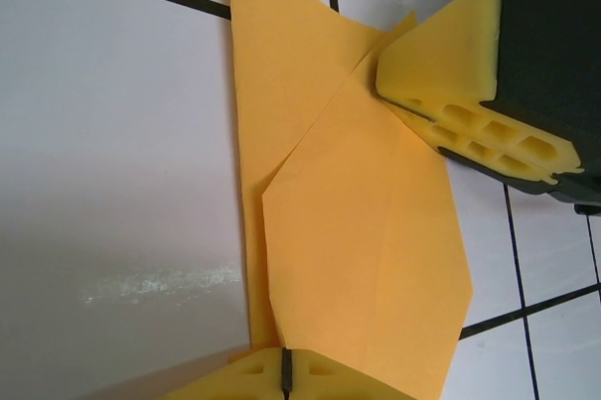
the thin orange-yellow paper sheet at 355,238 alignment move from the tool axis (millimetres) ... right by 21, then up by 16
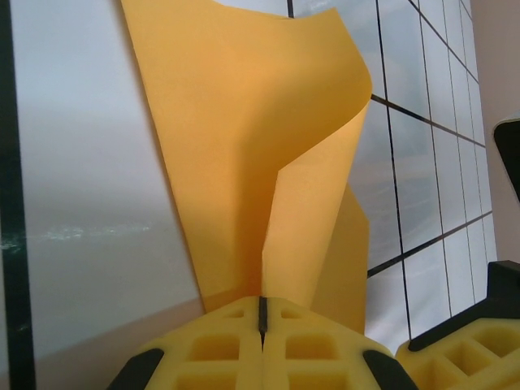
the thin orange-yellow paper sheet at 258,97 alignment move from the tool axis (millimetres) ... left by 2, then up by 54
